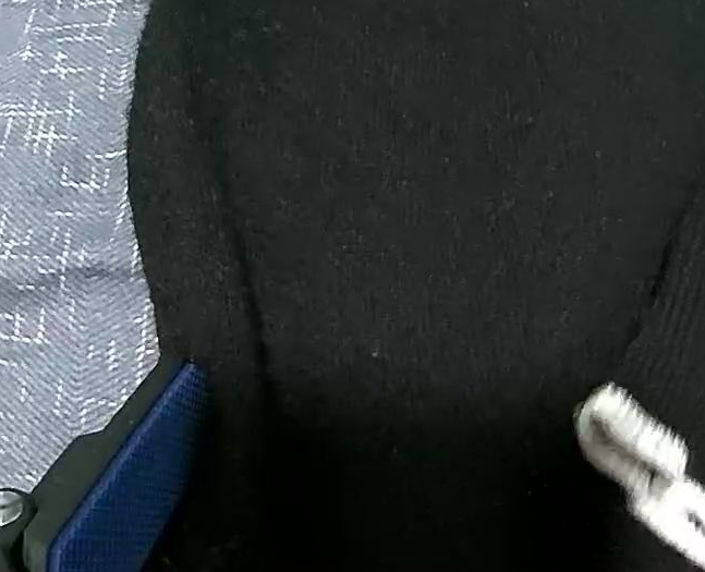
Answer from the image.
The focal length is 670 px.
<question>Between the spot at pixel (114, 50) and the spot at pixel (416, 403), which is at greater depth?</question>
<answer>the spot at pixel (114, 50)</answer>
<question>Tell me by how much the black sweater at (486, 24) is farther from the camera than the spot at pixel (611, 421). (in millimetres) A rough figure will do.</question>
<answer>about 26 millimetres</answer>
<question>Say the depth of the spot at pixel (255, 461). (in millimetres) A rough figure will do.</question>
<answer>about 119 millimetres</answer>
<question>Camera-to-spot at pixel (426, 145) range, in millimetres? A rough figure will do.</question>
<answer>about 134 millimetres</answer>
<question>Give the depth of the spot at pixel (393, 144) relative to the camera. (in millimetres) A rough figure will do.</question>
<answer>about 133 millimetres</answer>
<question>Depth of the spot at pixel (481, 17) from the viewer, in millimetres? A rough figure will do.</question>
<answer>about 144 millimetres</answer>
<question>Roughly how far is the spot at pixel (416, 403) from the black sweater at (486, 24) in the actual scene, in millimetres? A rough figure will do.</question>
<answer>about 87 millimetres</answer>
<question>Length of the straight line joining the spot at pixel (114, 50) and the spot at pixel (393, 144), in millimetres? A rough figure will do.</question>
<answer>about 71 millimetres</answer>
